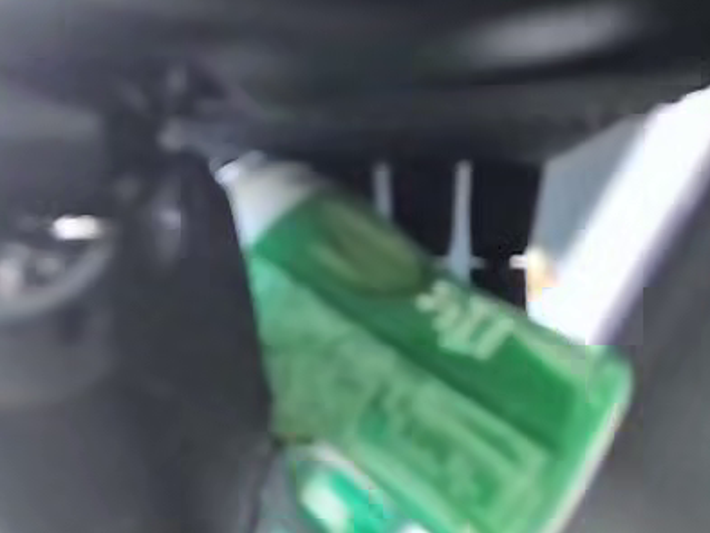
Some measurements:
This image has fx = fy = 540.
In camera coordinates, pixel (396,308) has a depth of 9 centimetres.
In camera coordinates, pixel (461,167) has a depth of 11 centimetres.
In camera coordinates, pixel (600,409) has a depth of 8 centimetres.
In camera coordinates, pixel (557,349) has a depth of 8 centimetres.
